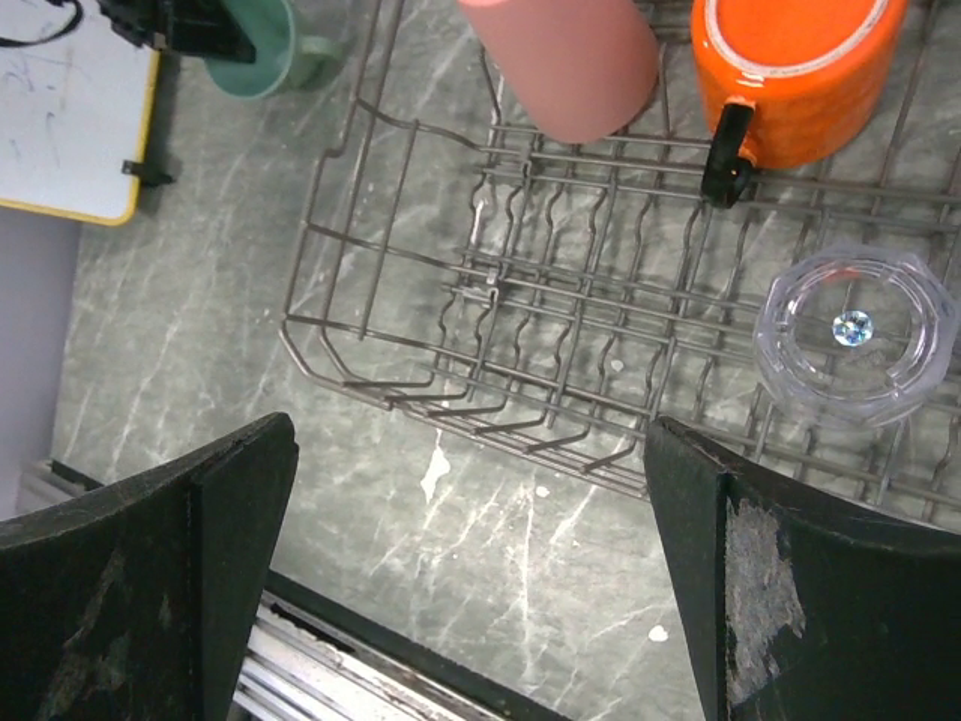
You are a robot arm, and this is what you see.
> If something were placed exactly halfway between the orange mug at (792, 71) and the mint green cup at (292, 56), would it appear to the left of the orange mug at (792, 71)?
yes
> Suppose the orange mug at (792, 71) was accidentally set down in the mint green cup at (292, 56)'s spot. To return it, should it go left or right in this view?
right
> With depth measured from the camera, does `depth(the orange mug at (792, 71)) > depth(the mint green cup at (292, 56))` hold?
no
